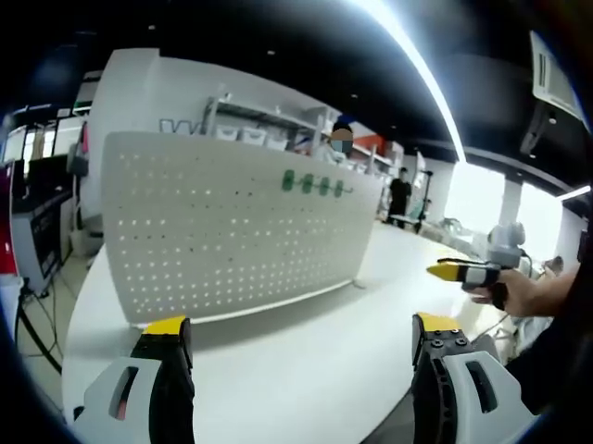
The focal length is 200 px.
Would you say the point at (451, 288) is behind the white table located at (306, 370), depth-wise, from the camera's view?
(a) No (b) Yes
(b)
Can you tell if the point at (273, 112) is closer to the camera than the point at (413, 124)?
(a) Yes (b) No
(a)
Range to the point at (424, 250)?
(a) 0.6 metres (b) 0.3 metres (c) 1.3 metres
(c)
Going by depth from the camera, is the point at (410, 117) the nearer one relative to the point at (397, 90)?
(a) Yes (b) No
(b)
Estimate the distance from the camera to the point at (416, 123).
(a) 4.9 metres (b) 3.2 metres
(b)
